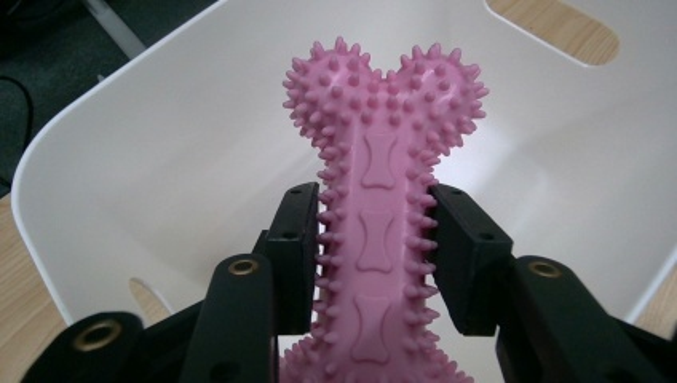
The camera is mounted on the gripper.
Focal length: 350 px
**The surface at (x=42, y=286) is how far from the camera? Give it in centimeters.**
25.7 cm

**Determine whether the surface at (x=95, y=131) or the surface at (x=377, y=319) is closer to the camera.**
The surface at (x=377, y=319)

**Estimate the camera's range to the surface at (x=130, y=55). Give it in centimeters.**
118.7 cm

**nearer the camera? the surface at (x=7, y=146) or the surface at (x=158, y=152)**
The surface at (x=158, y=152)

**What depth would a depth sensor at the camera report for the surface at (x=35, y=61)? Give it in centimeters.**
124.7 cm

